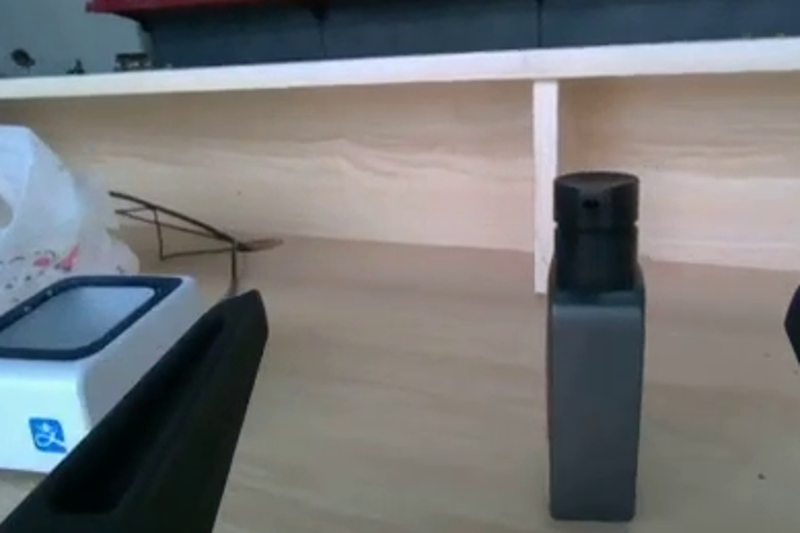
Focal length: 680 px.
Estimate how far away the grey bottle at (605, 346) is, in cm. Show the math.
Actual size ~ 3.4 cm
Endpoints: (548, 346), (644, 346)
Apparent size = 644 - 548 = 96 px
Distance = focal length * actual size / apparent size = 680 * 3.4 / 96 = 24.1 cm
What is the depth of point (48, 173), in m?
0.518
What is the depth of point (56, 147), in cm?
80.5
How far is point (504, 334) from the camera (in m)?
0.439
